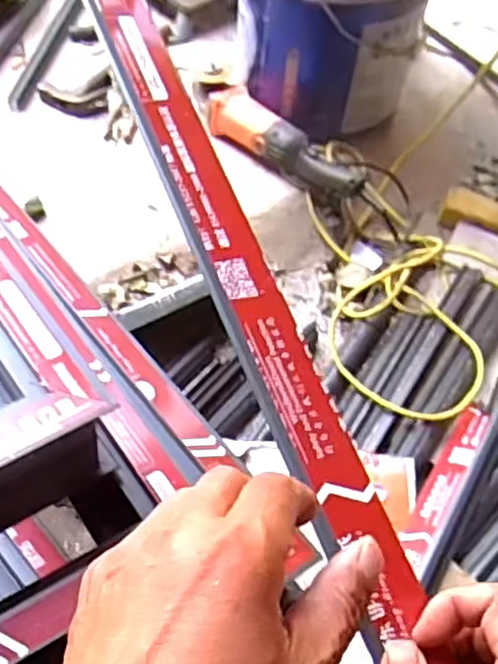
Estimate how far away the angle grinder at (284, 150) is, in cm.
107.2
